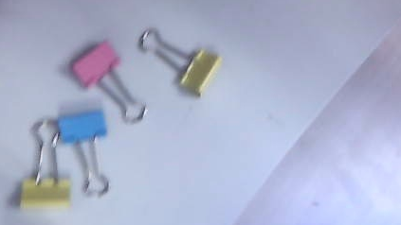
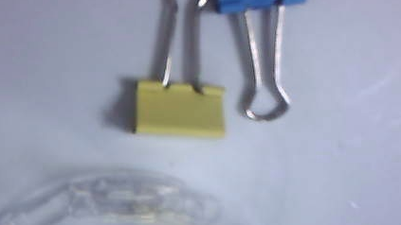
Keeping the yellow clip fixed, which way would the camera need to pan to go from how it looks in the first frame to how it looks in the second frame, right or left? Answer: left
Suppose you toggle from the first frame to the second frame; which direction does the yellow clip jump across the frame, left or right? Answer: right
